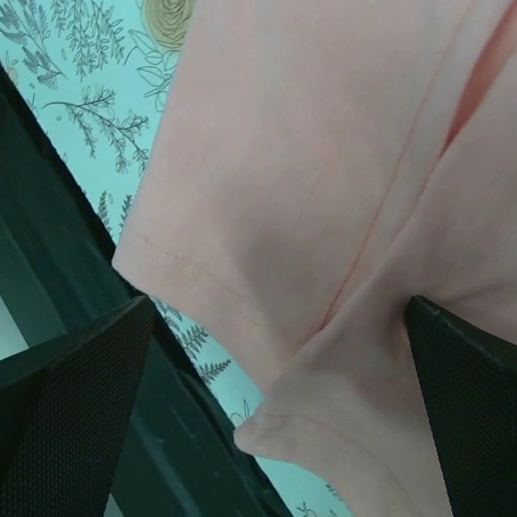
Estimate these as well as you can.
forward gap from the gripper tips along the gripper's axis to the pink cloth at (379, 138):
3.6 cm
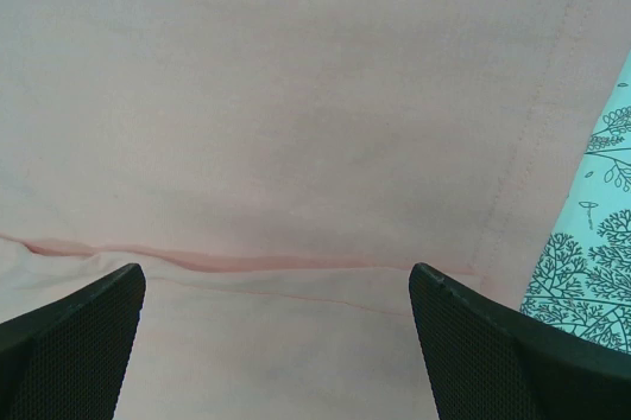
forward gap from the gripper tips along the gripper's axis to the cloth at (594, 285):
1.8 cm
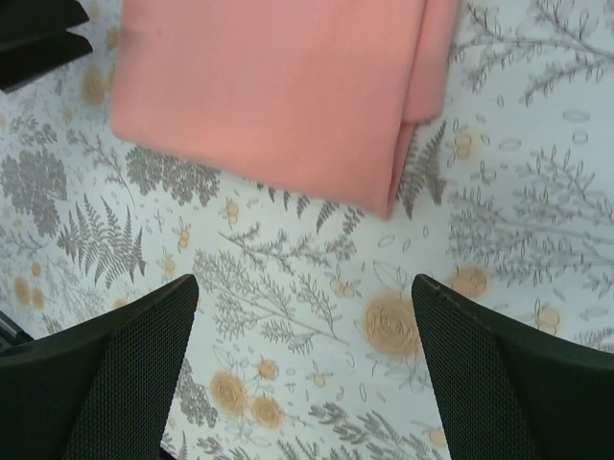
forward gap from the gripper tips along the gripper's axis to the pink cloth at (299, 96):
13.3 cm
